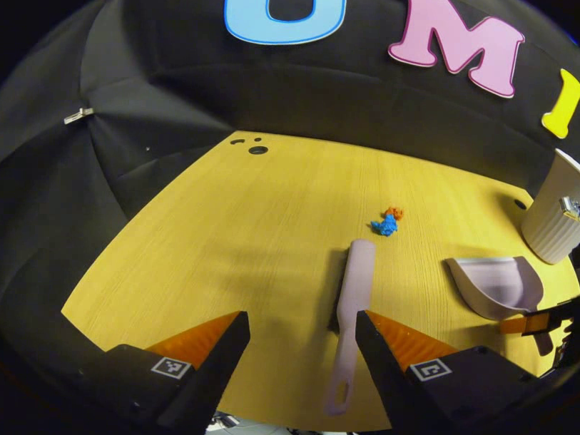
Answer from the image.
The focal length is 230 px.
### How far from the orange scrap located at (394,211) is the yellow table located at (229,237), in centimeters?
about 30.6 centimeters

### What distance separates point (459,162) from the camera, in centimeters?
about 55.1 centimeters

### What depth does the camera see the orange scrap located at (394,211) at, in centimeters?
about 40.6 centimeters

